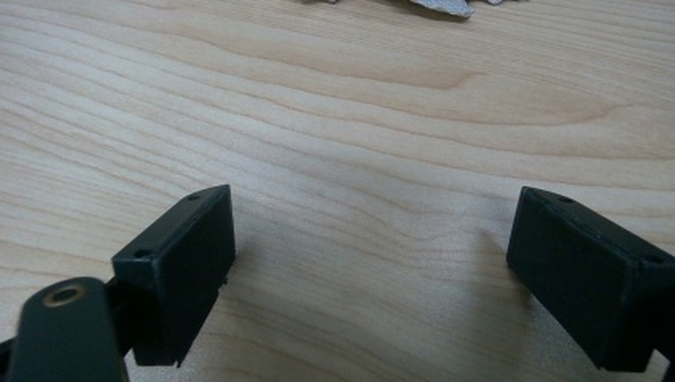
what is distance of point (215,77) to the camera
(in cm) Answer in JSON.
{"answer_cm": 13.5}
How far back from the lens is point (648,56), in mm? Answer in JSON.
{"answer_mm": 137}
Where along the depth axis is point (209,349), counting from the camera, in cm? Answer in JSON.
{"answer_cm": 9.0}
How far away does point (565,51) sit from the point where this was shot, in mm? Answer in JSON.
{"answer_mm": 139}
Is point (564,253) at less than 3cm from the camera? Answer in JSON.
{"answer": false}
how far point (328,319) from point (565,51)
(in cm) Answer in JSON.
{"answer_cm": 13.9}
